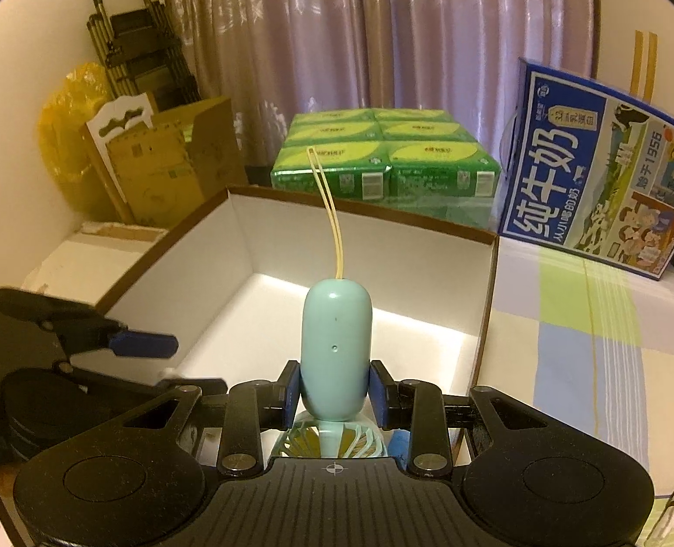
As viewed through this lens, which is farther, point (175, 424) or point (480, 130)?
point (480, 130)

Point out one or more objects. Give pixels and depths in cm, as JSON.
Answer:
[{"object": "mint-green handheld fan", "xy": [336, 341], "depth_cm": 12.5}, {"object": "checked cloth", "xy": [588, 337], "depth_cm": 26.3}]

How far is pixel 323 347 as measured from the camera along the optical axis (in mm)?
125

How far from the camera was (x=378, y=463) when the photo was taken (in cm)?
5.6

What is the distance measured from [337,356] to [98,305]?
0.186m

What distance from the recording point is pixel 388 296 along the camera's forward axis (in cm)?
29.6

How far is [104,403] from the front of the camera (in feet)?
0.319

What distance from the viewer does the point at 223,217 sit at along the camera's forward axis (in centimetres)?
29.6

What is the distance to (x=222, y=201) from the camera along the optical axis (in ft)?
0.952

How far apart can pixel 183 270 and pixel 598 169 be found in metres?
0.445

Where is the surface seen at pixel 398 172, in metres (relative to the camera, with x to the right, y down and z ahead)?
(0.067, -0.110, 0.338)

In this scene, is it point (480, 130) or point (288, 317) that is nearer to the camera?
point (288, 317)

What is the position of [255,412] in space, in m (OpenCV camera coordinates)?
(-0.021, 0.035, 0.075)

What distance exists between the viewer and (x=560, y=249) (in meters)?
0.356

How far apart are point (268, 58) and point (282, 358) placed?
4.637ft

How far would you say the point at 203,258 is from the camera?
28.6cm

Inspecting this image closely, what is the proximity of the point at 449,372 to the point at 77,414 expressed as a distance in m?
0.263

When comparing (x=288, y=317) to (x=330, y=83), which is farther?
(x=330, y=83)
